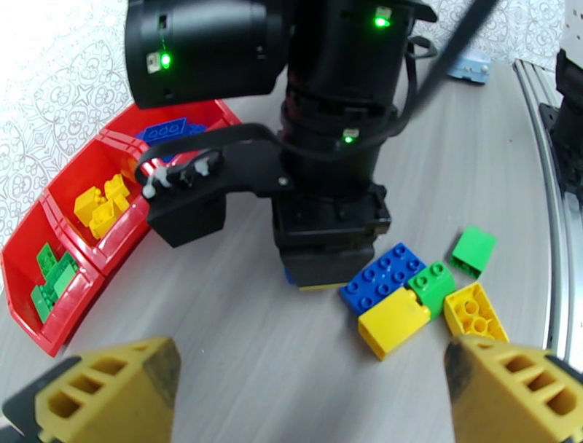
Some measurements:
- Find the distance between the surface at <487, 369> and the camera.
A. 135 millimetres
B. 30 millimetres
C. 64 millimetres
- C
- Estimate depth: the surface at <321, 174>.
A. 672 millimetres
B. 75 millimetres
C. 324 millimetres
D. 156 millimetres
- D
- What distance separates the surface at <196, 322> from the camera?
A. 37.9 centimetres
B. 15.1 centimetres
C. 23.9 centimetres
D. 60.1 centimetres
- C
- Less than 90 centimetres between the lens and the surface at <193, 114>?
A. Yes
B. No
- A
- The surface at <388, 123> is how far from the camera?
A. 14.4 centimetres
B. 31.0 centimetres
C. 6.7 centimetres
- A
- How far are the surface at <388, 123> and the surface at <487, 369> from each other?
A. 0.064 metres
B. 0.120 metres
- B
